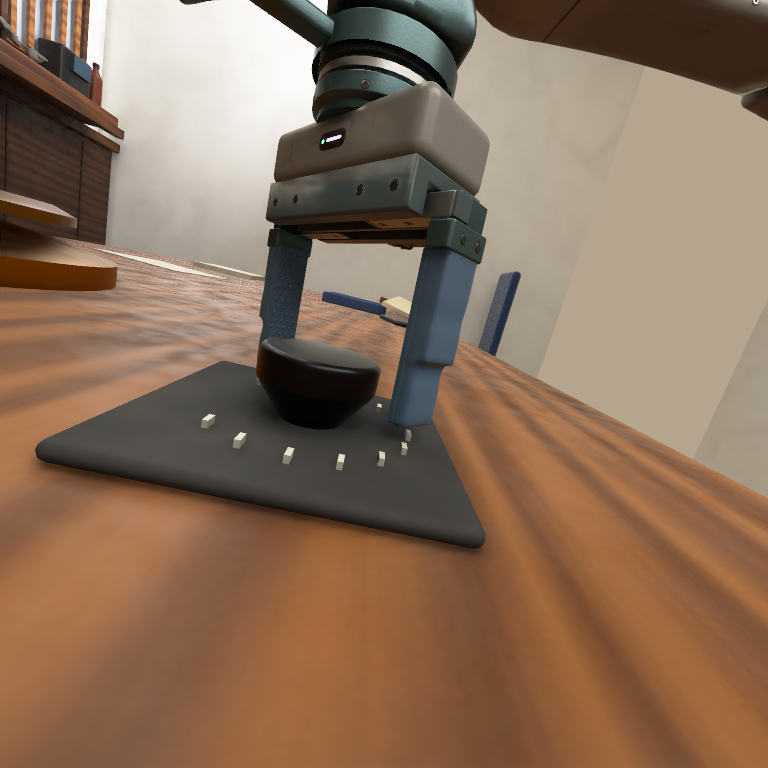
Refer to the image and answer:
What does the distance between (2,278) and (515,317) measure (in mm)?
2989

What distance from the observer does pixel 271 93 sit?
2.543 m

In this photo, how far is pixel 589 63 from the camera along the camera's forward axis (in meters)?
2.552

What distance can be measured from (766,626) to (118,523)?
0.600 feet

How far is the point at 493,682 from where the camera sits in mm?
73

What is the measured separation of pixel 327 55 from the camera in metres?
0.165

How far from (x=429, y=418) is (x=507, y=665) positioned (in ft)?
0.330

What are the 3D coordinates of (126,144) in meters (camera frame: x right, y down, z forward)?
(-1.773, -1.649, 2.591)

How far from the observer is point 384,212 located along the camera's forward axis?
0.153 m

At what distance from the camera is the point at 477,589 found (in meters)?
0.097

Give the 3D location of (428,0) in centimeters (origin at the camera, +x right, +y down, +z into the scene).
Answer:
(1.8, -15.9, 15.6)

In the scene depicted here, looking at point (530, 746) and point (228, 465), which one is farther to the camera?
point (228, 465)

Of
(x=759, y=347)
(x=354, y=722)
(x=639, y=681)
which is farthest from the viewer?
(x=759, y=347)

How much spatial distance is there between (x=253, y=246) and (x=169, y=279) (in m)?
2.300

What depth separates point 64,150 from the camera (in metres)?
2.235

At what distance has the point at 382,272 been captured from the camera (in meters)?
2.834

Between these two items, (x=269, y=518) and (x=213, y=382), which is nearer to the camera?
(x=269, y=518)

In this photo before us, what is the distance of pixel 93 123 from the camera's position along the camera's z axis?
2091mm

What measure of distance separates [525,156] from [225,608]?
10.681 feet

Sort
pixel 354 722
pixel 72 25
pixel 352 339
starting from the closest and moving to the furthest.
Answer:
pixel 354 722
pixel 352 339
pixel 72 25

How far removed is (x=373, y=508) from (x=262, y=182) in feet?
10.077

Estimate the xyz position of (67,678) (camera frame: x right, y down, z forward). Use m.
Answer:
(-0.048, 0.044, 0.057)

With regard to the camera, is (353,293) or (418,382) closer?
(418,382)
